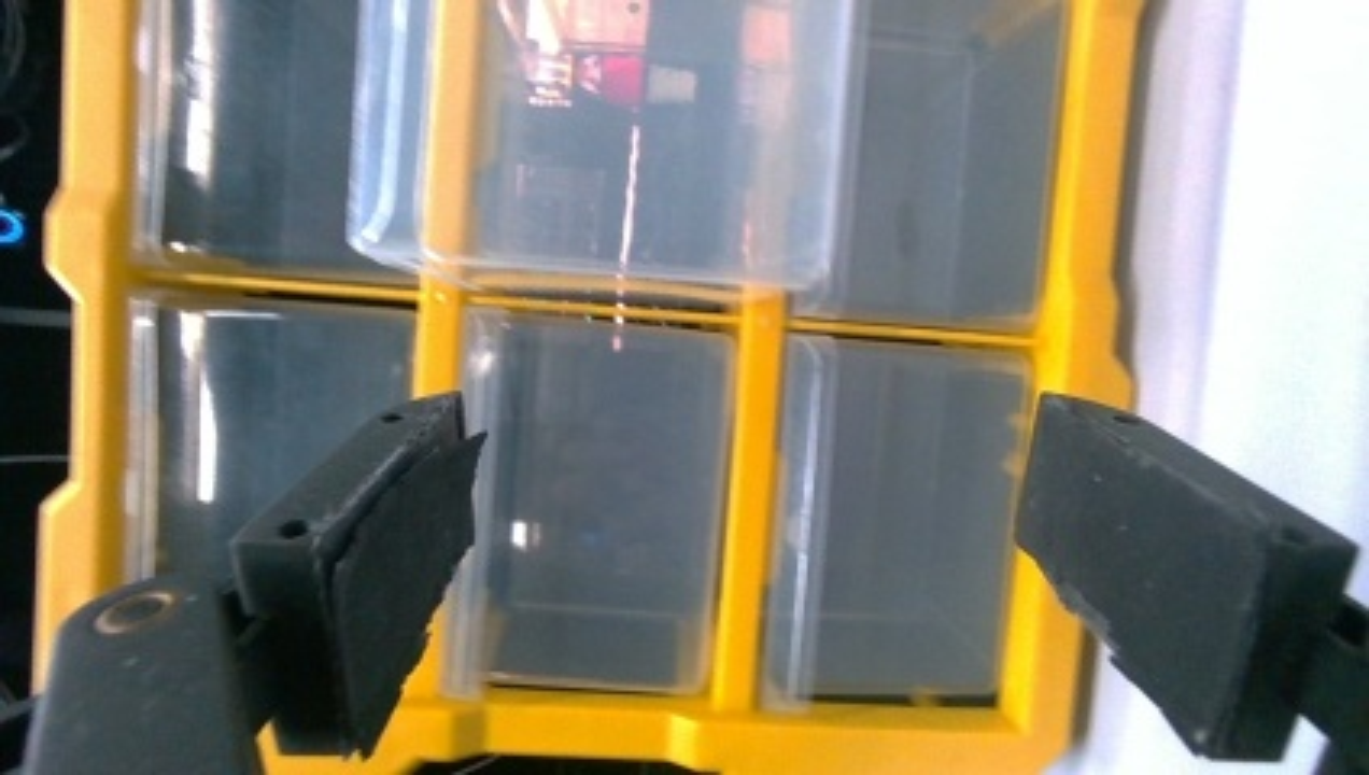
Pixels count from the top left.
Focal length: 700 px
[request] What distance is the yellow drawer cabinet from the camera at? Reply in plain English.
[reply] I'd say 0.214 m.
